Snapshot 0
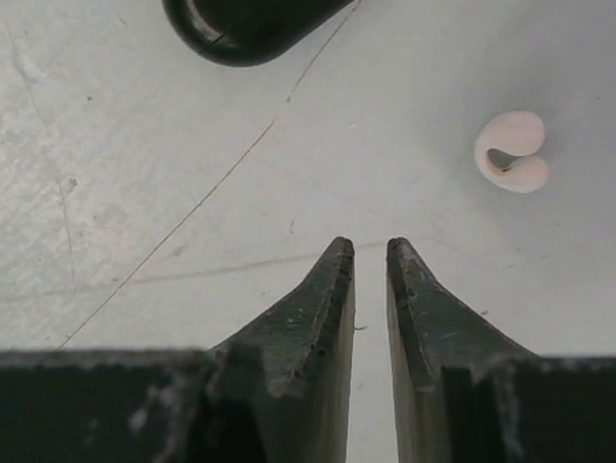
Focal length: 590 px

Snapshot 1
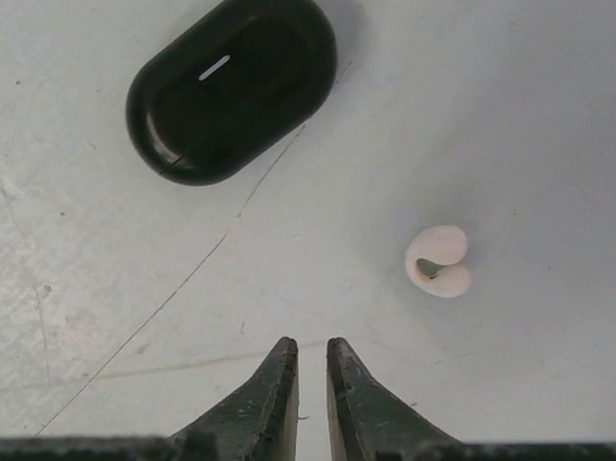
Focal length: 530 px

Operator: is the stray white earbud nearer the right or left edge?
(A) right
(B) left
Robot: A
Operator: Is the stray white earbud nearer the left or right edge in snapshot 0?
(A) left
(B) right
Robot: B
